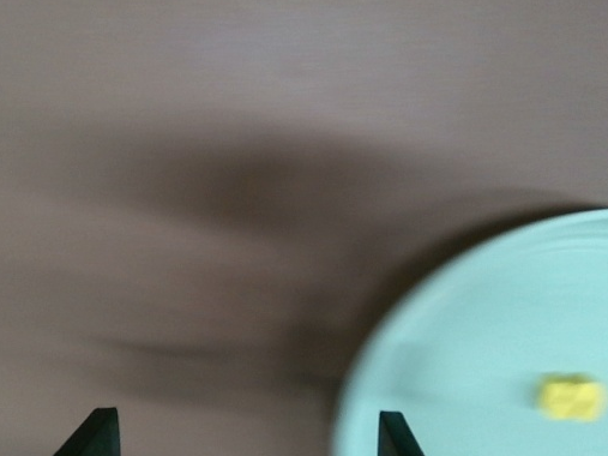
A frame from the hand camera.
Question: Sorting detections by x descending, would the yellow letter come before or after an object sitting exactly at the image centre?
Answer: Before.

Question: Should an alarm that triggers when the yellow letter is left of the gripper in the camera view stay silent?
Answer: Yes.

